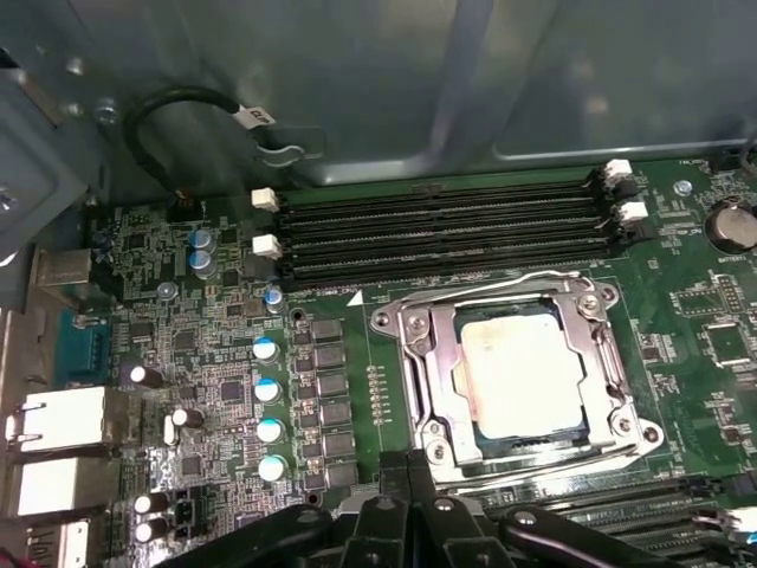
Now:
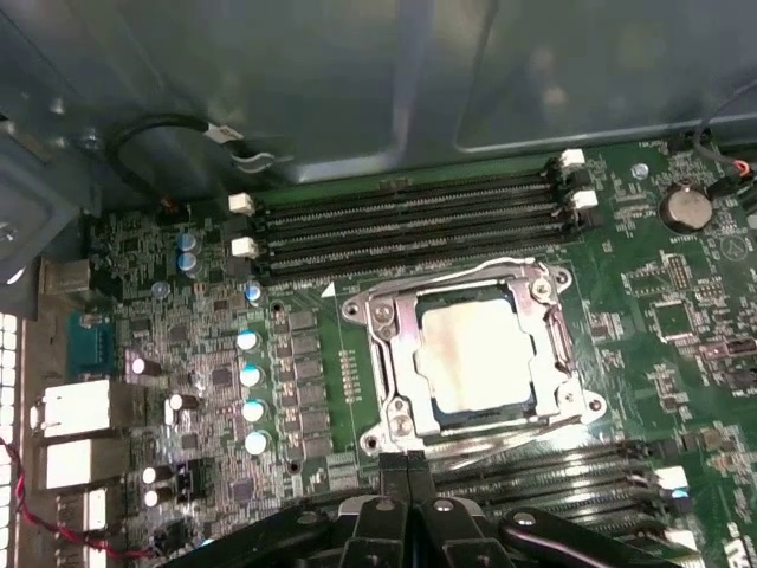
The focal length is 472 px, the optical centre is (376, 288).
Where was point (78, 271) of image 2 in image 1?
[77, 262]
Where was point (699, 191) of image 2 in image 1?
[746, 209]
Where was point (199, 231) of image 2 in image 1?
[213, 230]
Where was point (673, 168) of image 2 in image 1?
[716, 187]
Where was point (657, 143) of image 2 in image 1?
[697, 162]
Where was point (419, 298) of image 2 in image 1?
[457, 310]
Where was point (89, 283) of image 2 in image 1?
[88, 276]
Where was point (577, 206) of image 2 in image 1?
[626, 217]
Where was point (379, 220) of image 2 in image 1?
[412, 225]
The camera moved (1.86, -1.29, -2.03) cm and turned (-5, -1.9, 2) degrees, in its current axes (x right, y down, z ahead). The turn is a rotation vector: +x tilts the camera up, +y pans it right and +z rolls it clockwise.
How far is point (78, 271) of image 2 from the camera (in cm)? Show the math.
Same point in image 1: (77, 262)
Lens distortion: small
Corrected for the turn = (77, 262) rotated by (5, 1.9, -2) degrees = (95, 231)
Shift in y = 231 - 271 = -40 px
Pixels from centre = 231 - 288 = -57 px
Depth = (focal length * move down - pixels from centre * move ahead) / shift = (472 * (-1.29) - (-57) * (-2.03)) / (-40) = (-608.88 - 115.71) / (-40) = -724.59 / (-40) = 18.1 cm
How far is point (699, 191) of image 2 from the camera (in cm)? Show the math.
Same point in image 1: (746, 209)
Lens distortion: small
Corrected for the turn = (746, 209) rotated by (5, 1.9, -2) degrees = (776, 149)
Shift in x = 776 - 699 = 77 px
Pixels from centre = 776 - 376 = 400 px
Depth = (focal length * move right - pixels from centre * move ahead) / shift = (472 * 1.86 - 400 * (-2.03)) / 77 = (877.92 - (-812)) / 77 = 1689.92 / 77 = 21.9 cm
